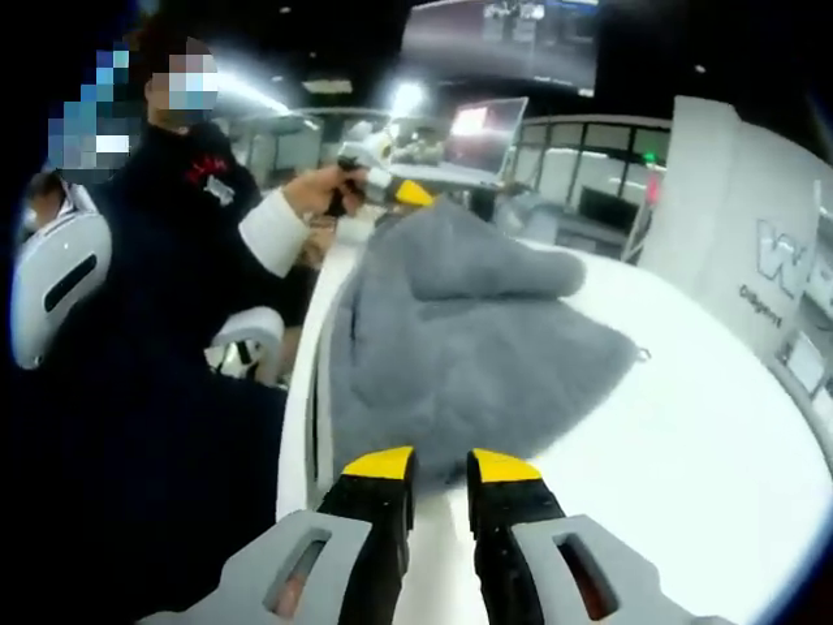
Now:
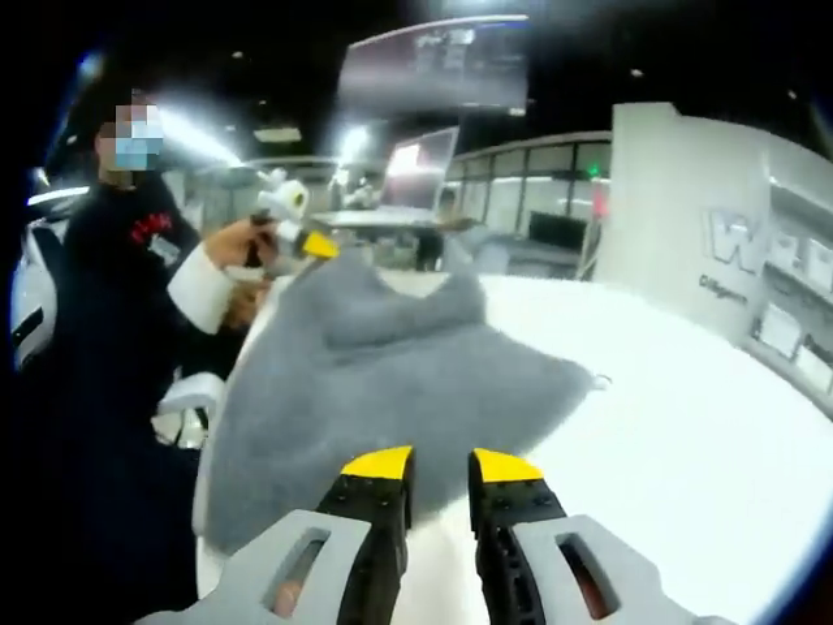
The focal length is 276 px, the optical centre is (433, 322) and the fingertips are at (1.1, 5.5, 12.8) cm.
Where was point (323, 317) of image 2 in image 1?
[412, 265]
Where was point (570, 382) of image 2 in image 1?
[620, 353]
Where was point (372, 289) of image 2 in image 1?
[465, 244]
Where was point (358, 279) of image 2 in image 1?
[451, 231]
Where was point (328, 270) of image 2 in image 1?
[421, 218]
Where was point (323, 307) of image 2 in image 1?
[413, 256]
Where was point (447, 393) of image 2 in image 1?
[518, 357]
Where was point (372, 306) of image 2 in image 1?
[463, 261]
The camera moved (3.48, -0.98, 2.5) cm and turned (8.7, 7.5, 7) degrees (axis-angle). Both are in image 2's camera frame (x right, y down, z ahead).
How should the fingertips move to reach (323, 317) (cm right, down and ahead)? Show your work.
Match in image 1: (412, 265)
Lens distortion: too large to triangulate
Depth: about 26.4 cm
Right of the camera: about -11.1 cm
Down from the camera: about -0.6 cm
From the fingertips = (right, down, depth) - fingertips = (-11.1, -0.6, 26.4) - (1.1, 5.5, 12.8) = (-12.2, -6.1, 13.6) cm
Would closing now pinch that exact spot? no
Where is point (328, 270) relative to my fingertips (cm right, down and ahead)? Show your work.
Match in image 1: (421, 218)
Lens distortion: too large to triangulate
Depth: about 31.4 cm
Right of the camera: about -12.7 cm
Down from the camera: about -6.4 cm
From the fingertips = (right, down, depth) - fingertips = (-12.7, -6.4, 31.4) - (1.1, 5.5, 12.8) = (-13.8, -11.9, 18.6) cm
Would closing now pinch that exact spot? no
